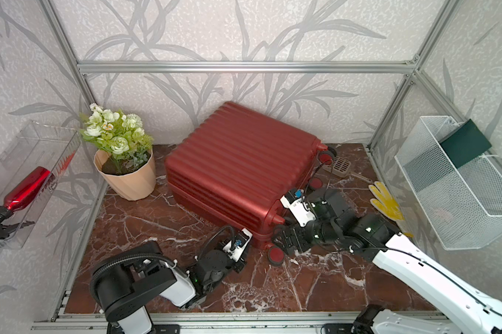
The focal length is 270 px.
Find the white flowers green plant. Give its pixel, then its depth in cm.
(129, 145), 87.2 cm
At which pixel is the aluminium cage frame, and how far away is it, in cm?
(190, 333), 77.0 cm
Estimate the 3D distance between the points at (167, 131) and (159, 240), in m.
0.500
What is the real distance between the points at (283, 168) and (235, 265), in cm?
31.8
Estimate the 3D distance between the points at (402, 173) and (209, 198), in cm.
62.7
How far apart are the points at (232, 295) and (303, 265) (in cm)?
25.0
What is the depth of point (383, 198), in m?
1.055
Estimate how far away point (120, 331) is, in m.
0.758
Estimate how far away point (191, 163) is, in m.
0.850
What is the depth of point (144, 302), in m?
0.477
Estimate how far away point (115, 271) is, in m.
0.481
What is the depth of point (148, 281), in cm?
47.3
